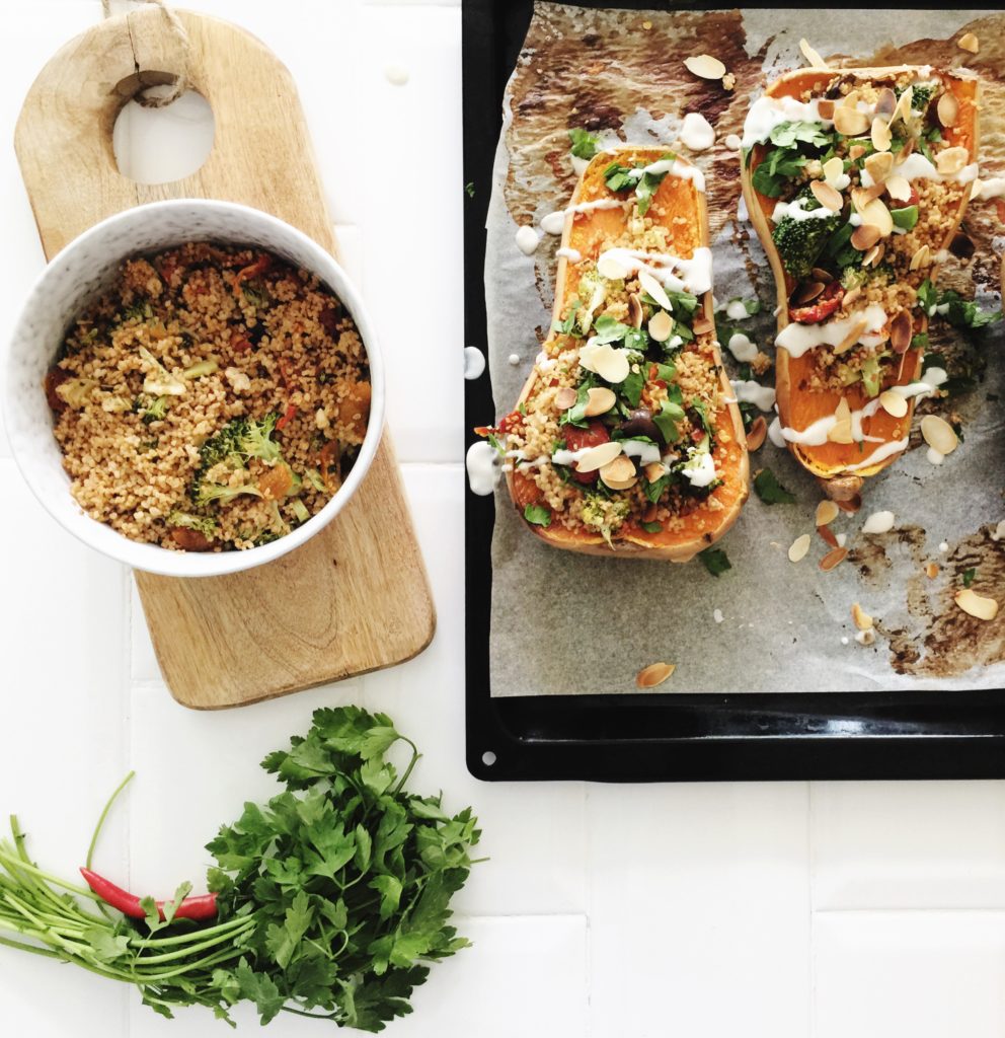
Operator: longest dimension the roasted tomato piece located at (585, 441)
Robot: about 1.1 inches
Operator: What is the distance between the broccoli floret located at (802, 236) and the roasted tomato piece located at (585, 441), measured point to point?
Robot: about 5.4 inches
Operator: narrower than 6.6 inches, the roasted butternut squash half located at (857, 247)?
Robot: yes
Operator: Width of the broccoli floret located at (802, 236) please.
Robot: about 0.9 inches
Operator: The roasted butternut squash half located at (857, 247), length end to end?
Robot: about 7.8 inches
Operator: The red chili pepper located at (137, 909) is how far from the camera?
Robot: about 28.8 inches
